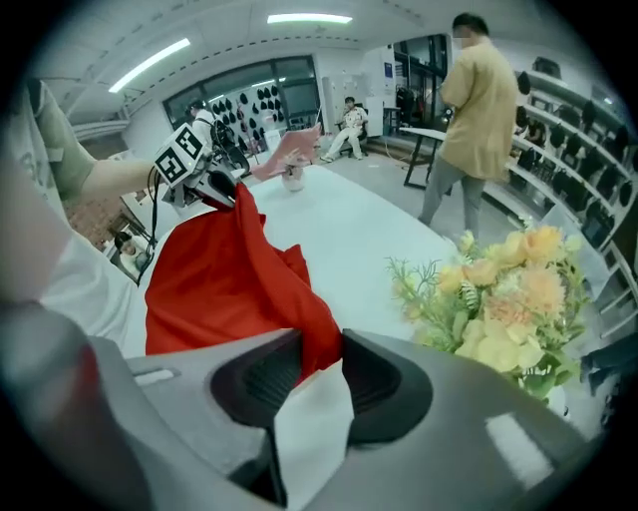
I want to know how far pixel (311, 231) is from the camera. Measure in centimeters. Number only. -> 25.2
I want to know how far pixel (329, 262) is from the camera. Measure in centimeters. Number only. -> 20.3
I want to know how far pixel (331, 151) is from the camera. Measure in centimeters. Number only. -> 281.1
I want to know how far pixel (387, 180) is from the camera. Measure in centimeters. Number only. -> 201.3
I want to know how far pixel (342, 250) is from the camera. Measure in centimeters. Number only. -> 21.4
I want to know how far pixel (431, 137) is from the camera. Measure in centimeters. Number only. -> 110.5
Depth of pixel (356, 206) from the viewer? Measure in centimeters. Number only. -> 27.8
